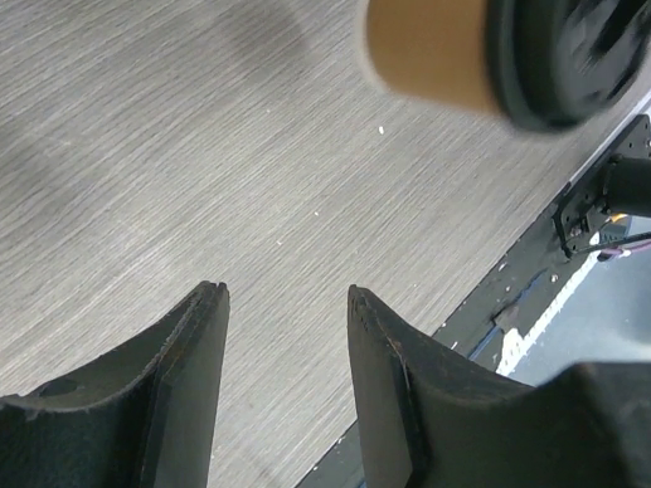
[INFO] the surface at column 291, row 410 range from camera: 0.365 metres
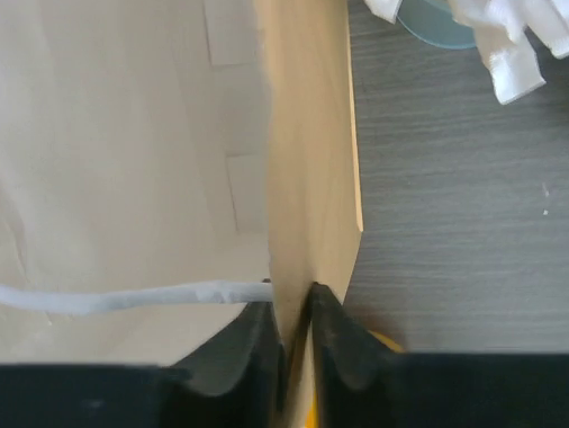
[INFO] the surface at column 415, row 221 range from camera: 0.351 metres
